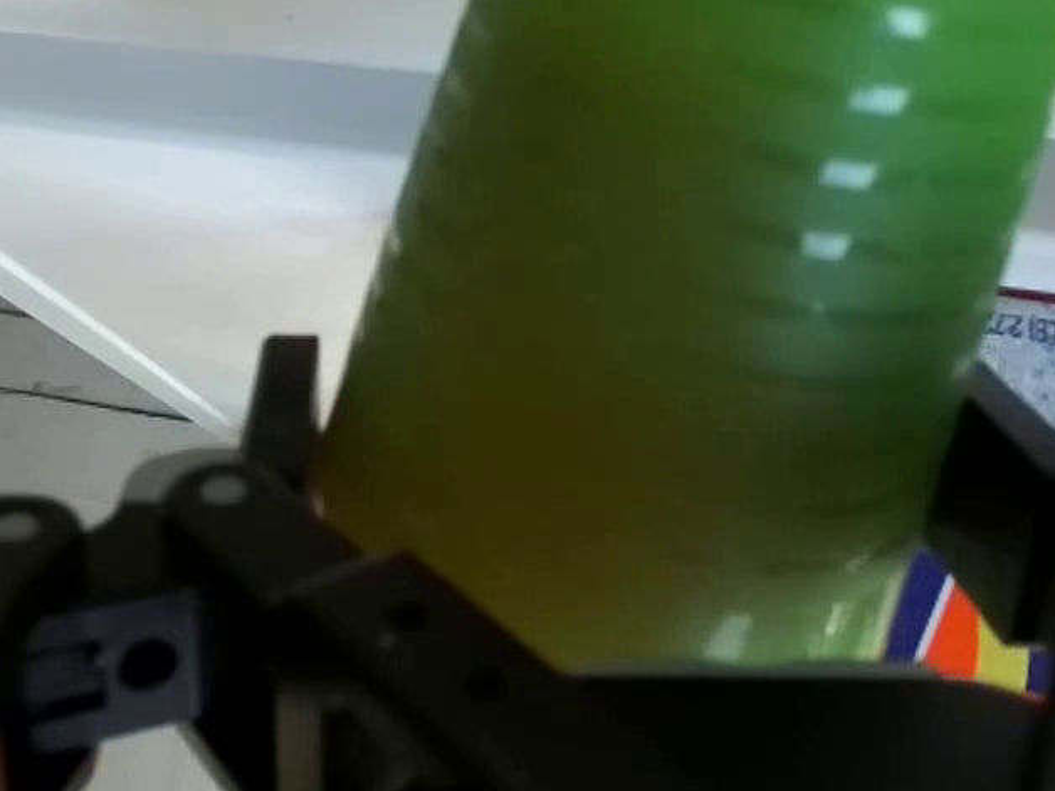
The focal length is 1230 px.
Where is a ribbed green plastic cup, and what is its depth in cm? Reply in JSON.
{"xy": [724, 172], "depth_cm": 11.9}
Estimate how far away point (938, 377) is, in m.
0.132
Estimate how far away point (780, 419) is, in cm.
12.5
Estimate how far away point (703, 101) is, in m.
0.118
